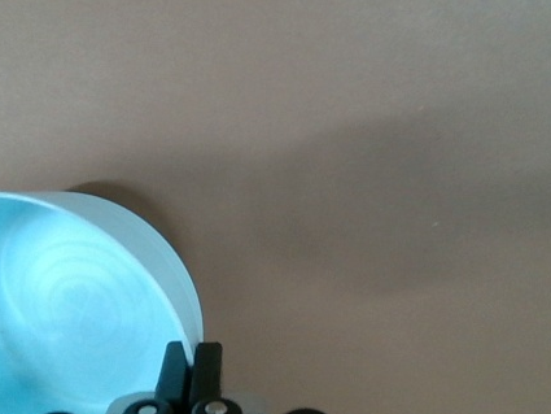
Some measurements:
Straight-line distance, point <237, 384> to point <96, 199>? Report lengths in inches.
10.8
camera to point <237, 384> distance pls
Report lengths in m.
0.406
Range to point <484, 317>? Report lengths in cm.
37.4
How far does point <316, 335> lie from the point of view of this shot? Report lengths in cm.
38.9
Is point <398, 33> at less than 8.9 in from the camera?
no
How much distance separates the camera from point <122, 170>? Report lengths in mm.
361
